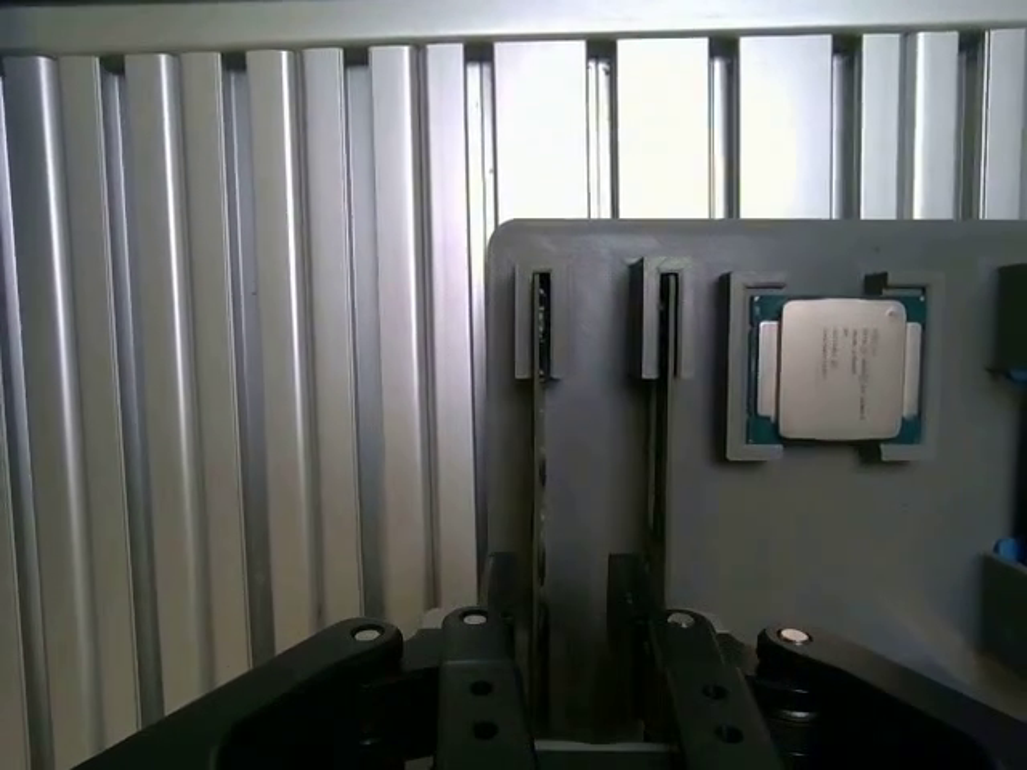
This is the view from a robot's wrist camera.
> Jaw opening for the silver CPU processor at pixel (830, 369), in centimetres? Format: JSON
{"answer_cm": 4.8}
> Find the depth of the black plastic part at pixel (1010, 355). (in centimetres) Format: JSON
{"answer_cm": 19.2}
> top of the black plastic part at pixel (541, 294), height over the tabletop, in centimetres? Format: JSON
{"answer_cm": 3.5}
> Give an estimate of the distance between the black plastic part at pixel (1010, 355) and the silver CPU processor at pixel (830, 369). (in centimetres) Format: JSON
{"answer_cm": 5.9}
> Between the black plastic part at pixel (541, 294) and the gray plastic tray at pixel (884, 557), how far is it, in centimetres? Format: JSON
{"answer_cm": 14.1}
